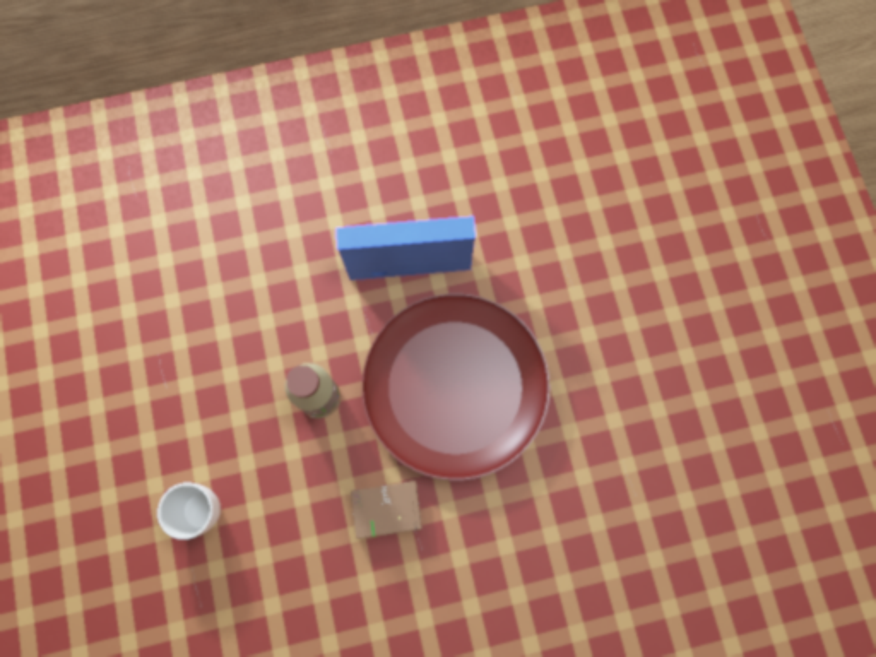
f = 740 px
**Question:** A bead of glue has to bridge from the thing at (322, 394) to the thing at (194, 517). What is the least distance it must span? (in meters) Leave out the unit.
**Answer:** 0.12

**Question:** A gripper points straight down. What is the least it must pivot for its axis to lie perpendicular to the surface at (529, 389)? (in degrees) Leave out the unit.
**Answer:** 26

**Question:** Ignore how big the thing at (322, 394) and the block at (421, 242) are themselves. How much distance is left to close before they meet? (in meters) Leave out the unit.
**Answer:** 0.11

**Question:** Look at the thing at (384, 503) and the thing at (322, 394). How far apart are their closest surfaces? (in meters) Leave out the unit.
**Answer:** 0.08

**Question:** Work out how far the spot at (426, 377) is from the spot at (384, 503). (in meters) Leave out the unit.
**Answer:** 0.14

